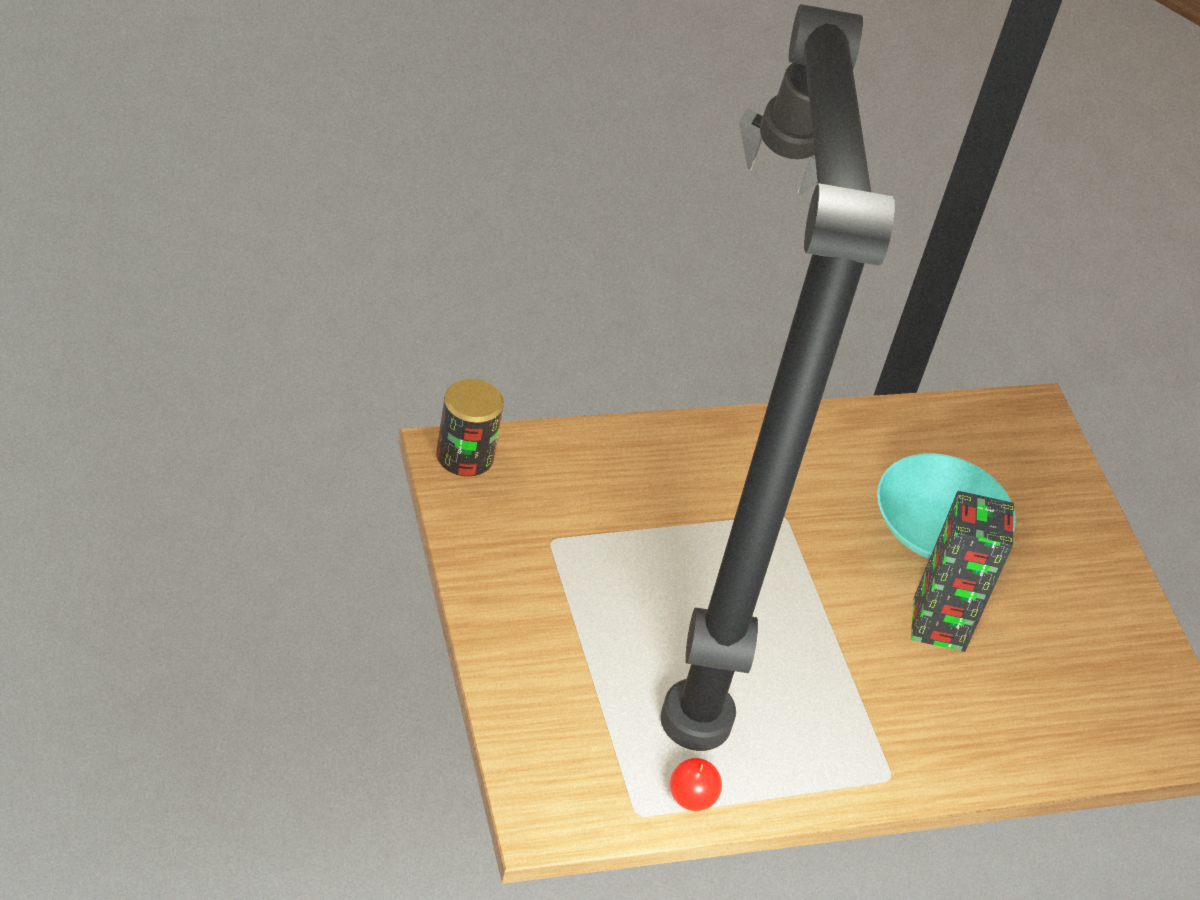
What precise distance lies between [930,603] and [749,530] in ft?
1.458

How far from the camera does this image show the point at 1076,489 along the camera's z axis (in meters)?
2.917

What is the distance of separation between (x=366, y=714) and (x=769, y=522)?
1.514 metres

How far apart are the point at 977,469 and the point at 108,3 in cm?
269.5

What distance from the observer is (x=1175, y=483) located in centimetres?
429.1

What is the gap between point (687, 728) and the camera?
8.226 feet

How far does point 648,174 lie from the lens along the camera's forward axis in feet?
15.369

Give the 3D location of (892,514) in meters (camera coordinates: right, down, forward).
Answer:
(0.376, 0.083, 2.815)

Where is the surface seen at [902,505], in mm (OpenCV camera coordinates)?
(392, 72, 2837)

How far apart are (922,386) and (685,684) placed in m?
1.978

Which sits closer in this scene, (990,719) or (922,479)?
(990,719)

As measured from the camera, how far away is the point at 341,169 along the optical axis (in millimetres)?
4543

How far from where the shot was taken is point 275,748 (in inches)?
139.99

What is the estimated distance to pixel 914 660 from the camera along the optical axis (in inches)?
105.29

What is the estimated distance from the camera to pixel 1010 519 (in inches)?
101.39

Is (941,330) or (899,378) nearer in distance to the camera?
(899,378)

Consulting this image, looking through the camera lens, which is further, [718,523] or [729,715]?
[718,523]

